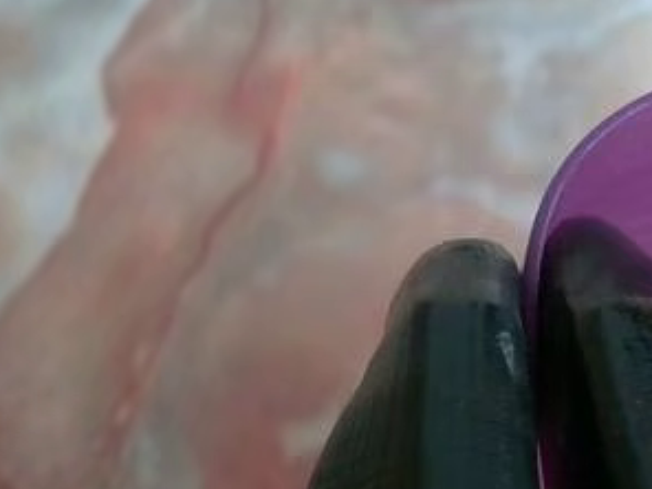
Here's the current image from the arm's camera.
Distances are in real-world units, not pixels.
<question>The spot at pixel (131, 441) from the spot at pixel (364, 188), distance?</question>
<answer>0.079m</answer>
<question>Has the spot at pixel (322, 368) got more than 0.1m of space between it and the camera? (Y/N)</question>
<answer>Y</answer>
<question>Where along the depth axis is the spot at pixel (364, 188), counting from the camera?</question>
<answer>0.222m</answer>
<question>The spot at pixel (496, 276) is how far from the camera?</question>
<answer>0.081m</answer>
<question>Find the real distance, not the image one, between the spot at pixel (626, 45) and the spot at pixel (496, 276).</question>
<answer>0.188m</answer>
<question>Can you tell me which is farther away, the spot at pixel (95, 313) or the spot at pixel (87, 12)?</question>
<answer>the spot at pixel (87, 12)</answer>
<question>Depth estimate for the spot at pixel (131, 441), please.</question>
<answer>0.192m</answer>
